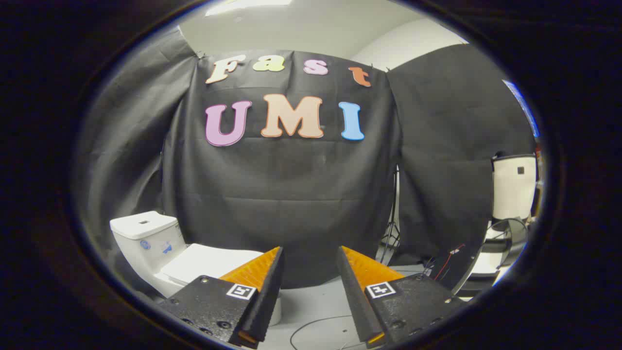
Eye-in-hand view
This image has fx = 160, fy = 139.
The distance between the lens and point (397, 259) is 91 cm.
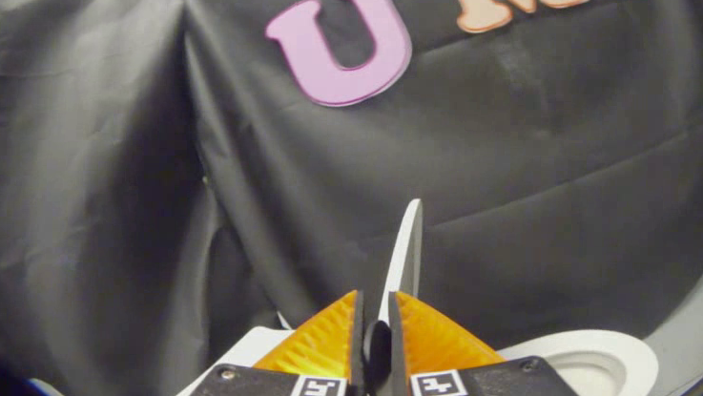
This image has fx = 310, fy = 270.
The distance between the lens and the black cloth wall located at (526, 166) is 46 cm.
